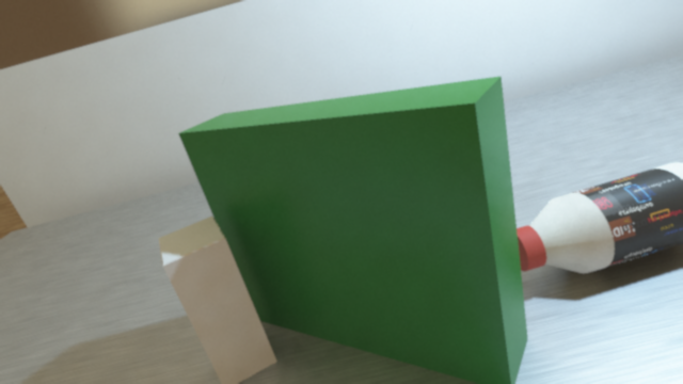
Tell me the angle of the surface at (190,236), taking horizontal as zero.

0°

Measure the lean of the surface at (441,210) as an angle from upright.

0°

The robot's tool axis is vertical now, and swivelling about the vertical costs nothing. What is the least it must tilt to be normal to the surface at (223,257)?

90°

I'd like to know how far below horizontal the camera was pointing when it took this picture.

23°

